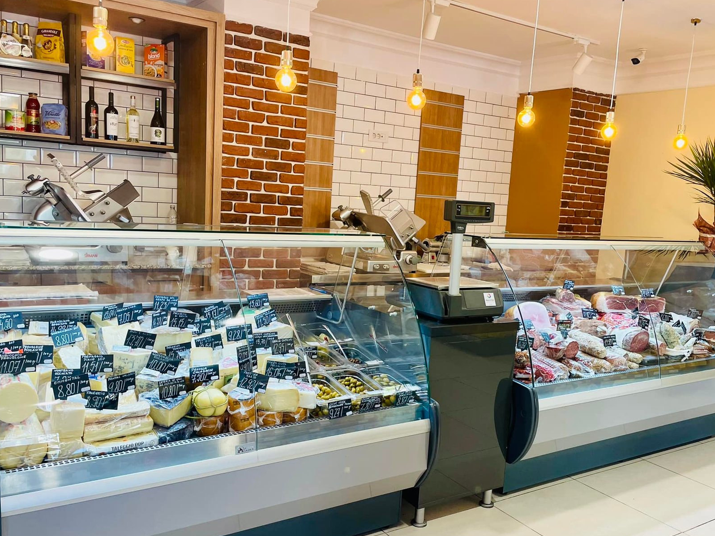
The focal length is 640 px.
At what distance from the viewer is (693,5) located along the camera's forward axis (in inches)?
164

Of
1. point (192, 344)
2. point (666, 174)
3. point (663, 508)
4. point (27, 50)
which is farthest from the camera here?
point (666, 174)

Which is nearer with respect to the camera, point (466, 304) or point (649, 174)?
point (466, 304)

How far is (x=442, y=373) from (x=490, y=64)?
4.48 meters

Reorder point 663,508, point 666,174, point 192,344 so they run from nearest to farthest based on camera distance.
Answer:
1. point 192,344
2. point 663,508
3. point 666,174

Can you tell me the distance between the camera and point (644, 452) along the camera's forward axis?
11.9 feet

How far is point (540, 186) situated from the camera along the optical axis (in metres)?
6.22

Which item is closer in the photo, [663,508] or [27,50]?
[663,508]

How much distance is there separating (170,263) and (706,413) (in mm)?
3265

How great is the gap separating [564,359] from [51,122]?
3538 mm

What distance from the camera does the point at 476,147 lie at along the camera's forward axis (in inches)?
250

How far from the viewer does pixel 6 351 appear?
1.89 meters

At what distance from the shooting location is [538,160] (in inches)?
246

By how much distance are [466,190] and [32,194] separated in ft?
12.7

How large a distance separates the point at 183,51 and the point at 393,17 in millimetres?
1637

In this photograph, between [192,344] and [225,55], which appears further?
[225,55]

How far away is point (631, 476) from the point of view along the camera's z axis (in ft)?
11.0

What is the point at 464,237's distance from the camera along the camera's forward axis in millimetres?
2872

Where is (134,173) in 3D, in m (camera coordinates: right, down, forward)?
(-1.63, -0.69, 4.73)

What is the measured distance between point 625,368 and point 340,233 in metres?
1.75

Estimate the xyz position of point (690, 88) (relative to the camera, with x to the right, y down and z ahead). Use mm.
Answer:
(2916, -1568, 5512)

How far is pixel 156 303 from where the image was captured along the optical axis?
7.84 ft

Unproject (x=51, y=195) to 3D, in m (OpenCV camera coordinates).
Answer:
(-2.02, -0.48, 4.31)
